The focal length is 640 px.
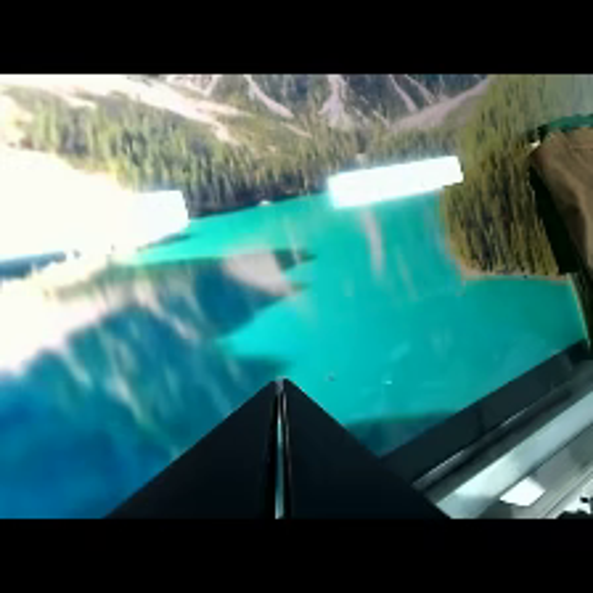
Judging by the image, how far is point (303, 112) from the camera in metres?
0.670

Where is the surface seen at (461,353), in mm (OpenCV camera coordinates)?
(228, 58, 782)

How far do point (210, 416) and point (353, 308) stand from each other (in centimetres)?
20.9

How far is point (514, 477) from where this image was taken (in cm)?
77.1

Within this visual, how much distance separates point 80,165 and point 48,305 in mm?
118

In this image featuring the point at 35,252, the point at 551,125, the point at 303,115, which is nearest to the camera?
the point at 35,252

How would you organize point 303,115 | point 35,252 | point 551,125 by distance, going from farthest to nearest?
point 551,125 > point 303,115 > point 35,252

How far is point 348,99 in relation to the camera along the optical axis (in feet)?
2.341

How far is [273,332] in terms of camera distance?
0.613 meters

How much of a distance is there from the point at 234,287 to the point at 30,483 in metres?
0.240

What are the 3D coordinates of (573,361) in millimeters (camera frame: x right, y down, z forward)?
(438, 81, 937)

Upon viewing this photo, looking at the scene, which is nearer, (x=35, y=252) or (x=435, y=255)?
(x=35, y=252)

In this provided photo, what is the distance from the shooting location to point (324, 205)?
0.673 metres

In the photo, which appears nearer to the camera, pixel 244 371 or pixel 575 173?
pixel 244 371

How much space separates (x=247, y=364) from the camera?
591 mm

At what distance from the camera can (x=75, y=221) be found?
0.507 m

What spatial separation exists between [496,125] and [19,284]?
69.0cm

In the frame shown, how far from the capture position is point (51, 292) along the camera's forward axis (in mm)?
489

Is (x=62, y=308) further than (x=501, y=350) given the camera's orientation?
No

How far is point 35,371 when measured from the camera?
0.475 metres

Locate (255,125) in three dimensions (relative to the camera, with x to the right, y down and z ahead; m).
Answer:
(-0.021, -0.179, 0.629)

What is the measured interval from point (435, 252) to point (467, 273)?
64 mm

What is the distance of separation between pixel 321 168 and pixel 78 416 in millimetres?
360
